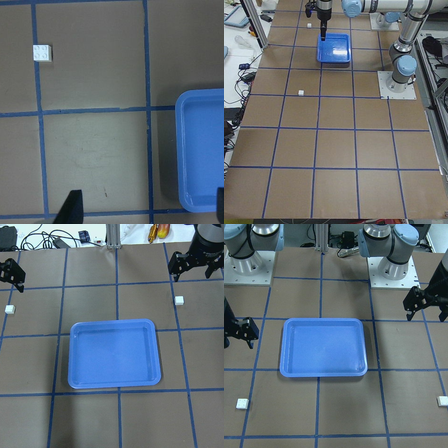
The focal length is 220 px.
In the gripper's forward direction, the gap from the tips to the blue tray located at (182, 142) measures 30.9 cm.
The side offset from the fingertips to the blue tray located at (182, 142) works out to 9.6 cm to the right.
